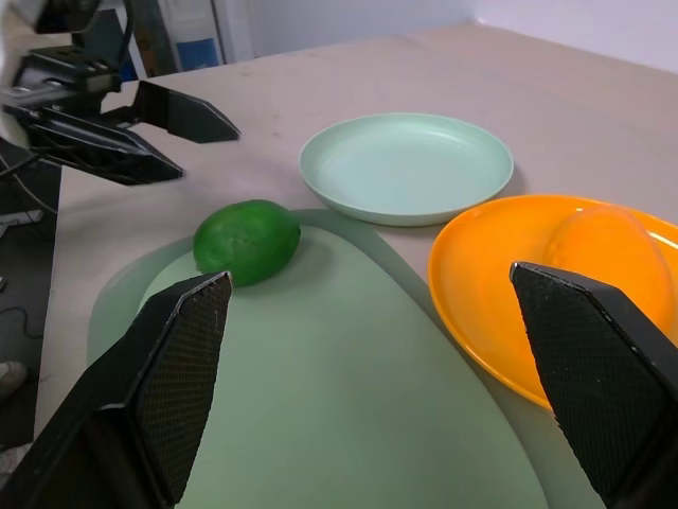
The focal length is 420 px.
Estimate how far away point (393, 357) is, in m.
0.23
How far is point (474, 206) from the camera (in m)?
0.32
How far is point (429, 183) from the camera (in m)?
0.37
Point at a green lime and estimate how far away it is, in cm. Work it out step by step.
Position in the image: (248, 239)
Opposite edges: (195, 260), (299, 225)
Span in the image = √((299 − 195)² + (260 − 225)²) = 110 px
Actual span ≈ 7.1 cm
Distance = focal length × actual span / span in the image = 420 × 7.1 / 110 = 27.1 cm
